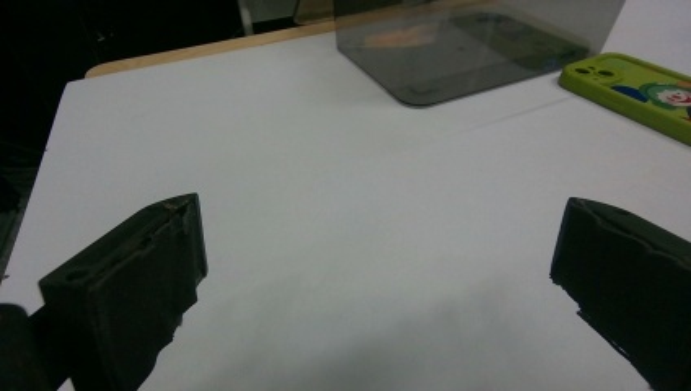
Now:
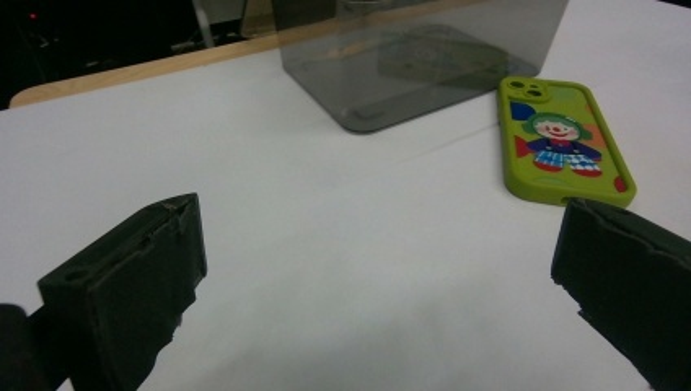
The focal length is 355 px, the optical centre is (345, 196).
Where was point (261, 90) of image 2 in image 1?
[316, 68]
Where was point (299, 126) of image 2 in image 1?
[354, 100]
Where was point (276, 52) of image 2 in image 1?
[332, 35]
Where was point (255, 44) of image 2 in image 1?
[307, 30]
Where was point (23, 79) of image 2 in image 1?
[82, 68]
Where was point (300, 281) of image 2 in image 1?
[362, 233]
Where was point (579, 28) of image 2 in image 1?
[641, 19]
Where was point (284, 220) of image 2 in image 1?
[344, 180]
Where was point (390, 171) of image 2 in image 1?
[447, 142]
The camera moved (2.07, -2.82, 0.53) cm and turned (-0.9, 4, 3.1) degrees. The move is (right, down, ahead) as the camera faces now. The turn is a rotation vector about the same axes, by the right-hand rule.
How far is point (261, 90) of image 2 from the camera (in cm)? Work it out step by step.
In image 1: (316, 68)
Lens distortion: small
Corrected for the turn = (316, 68) rotated by (0.9, -4, -3.1) degrees = (283, 63)
Parallax in y = 63 - 90 = -27 px
Pixels from centre = 63 - 196 = -133 px
Depth = (focal length * move down - pixels from centre * move ahead) / parallax = (355 * (-2.82) - (-133) * 0.53) / (-27) = (-1001.1 - (-70.49)) / (-27) = -930.61 / (-27) = 34.5 cm
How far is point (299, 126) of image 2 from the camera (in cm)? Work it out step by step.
In image 1: (354, 100)
Lens distortion: small
Corrected for the turn = (354, 100) rotated by (0.9, -4, -3.1) degrees = (324, 94)
Parallax in y = 94 - 126 = -32 px
Pixels from centre = 94 - 196 = -102 px
Depth = (focal length * move down - pixels from centre * move ahead) / parallax = (355 * (-2.82) - (-102) * 0.53) / (-32) = (-1001.1 - (-54.06)) / (-32) = -947.04 / (-32) = 29.6 cm
